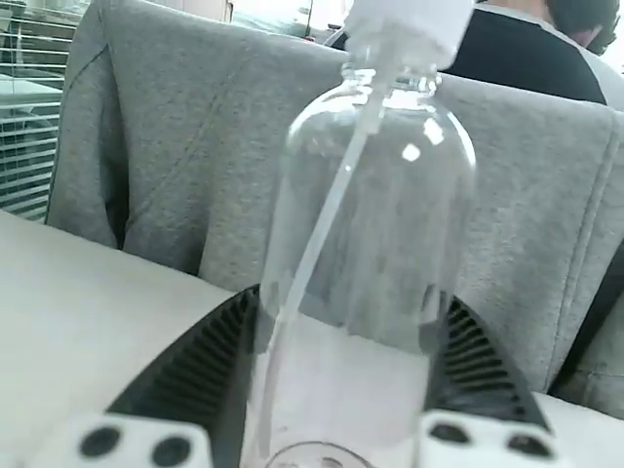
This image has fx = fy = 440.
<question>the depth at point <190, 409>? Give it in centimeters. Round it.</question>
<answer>9 centimeters</answer>
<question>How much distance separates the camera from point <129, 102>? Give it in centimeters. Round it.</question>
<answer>33 centimeters</answer>
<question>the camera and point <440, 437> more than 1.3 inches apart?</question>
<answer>Yes</answer>
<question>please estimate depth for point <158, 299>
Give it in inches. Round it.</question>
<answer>13 inches</answer>
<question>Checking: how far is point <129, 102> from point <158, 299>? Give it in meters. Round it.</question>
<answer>0.15 meters</answer>
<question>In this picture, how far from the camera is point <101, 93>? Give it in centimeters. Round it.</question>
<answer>35 centimeters</answer>
